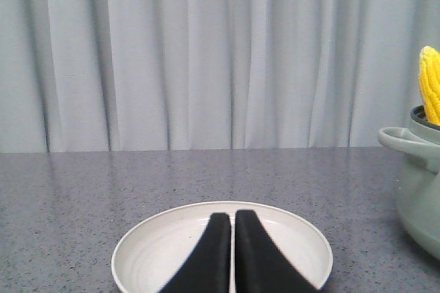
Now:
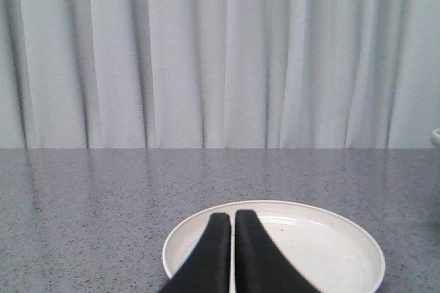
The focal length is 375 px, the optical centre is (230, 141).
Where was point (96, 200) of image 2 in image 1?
[52, 205]
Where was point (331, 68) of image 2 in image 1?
[293, 68]
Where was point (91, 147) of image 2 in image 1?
[51, 150]
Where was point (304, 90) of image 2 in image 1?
[267, 90]
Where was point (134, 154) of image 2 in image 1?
[96, 157]
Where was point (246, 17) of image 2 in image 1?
[208, 18]
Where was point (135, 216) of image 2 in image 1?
[91, 221]
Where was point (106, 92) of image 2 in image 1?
[66, 94]
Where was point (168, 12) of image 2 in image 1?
[128, 12]
